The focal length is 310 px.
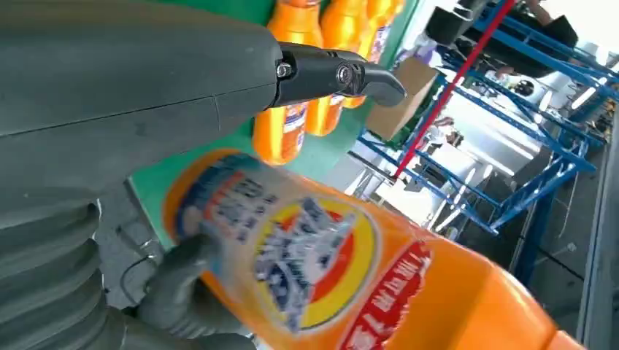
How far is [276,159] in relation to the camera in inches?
21.28

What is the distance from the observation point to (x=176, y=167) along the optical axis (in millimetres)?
416
